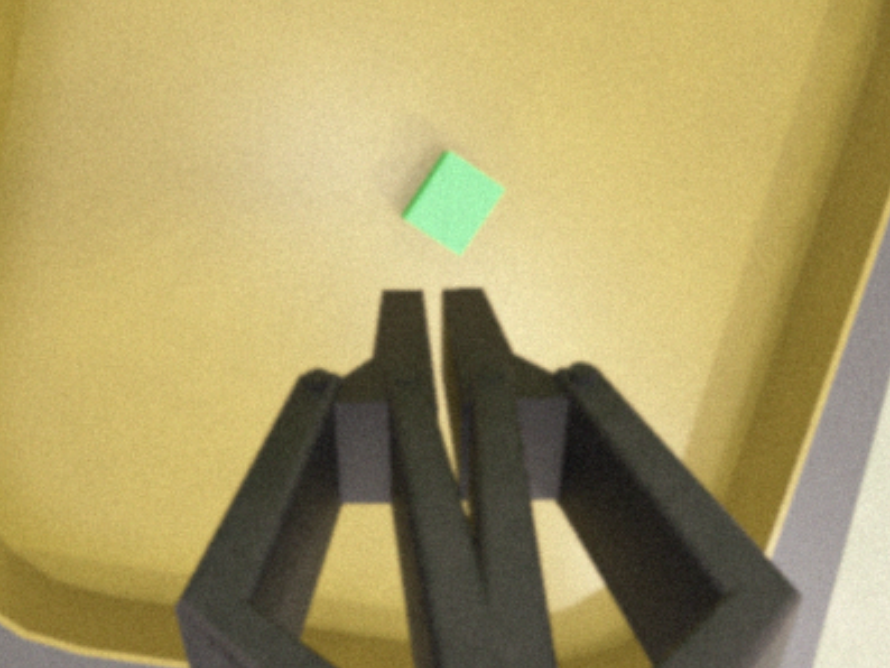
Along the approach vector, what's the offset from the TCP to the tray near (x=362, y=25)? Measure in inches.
4.2 in
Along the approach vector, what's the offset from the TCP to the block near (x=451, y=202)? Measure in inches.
3.2 in
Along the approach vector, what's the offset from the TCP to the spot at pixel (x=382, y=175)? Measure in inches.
3.7 in
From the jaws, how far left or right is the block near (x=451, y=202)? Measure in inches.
right: 0.5 in
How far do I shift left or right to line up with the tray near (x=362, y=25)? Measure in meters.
left: 0.017 m
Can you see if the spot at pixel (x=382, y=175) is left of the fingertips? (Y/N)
Y
